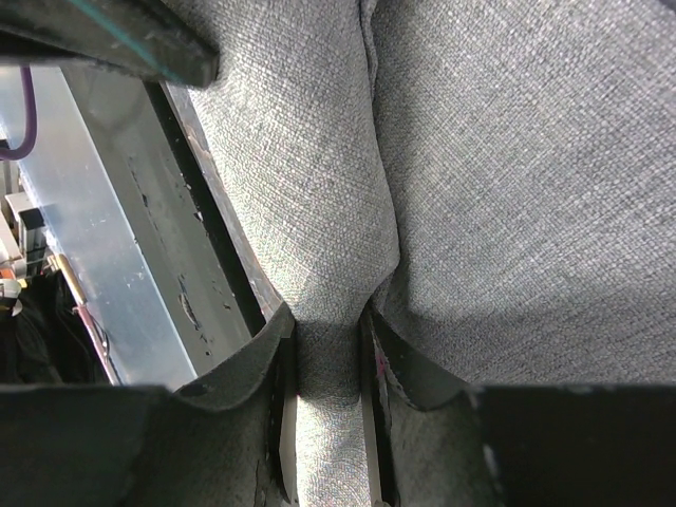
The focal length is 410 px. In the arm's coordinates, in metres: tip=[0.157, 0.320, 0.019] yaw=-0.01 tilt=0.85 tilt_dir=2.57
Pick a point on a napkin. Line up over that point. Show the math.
Napkin: pixel (475, 190)
Where the gripper would land: (354, 297)
Gap right in the picture ≈ 0.042 m
Gap up in the picture ≈ 0.052 m
Picture right, in the arm's axes = (cos(yaw), sin(yaw)) = (cos(-0.01), sin(-0.01)) = (1.000, -0.010)
Picture up, in the arm's axes = (-sin(yaw), cos(yaw)) = (0.010, 1.000)
Move = gap right × picture right + gap up × picture up = 0.042 × (1.000, -0.010) + 0.052 × (0.010, 1.000) = (0.043, 0.052) m
Target = tip + move = (0.157, 0.320) + (0.043, 0.052) = (0.200, 0.372) m
Distance to move = √(0.043² + 0.052²) = 0.067 m
Lined up to begin with (within 0.02 m)? 0.067 ≥ 0.02, so no
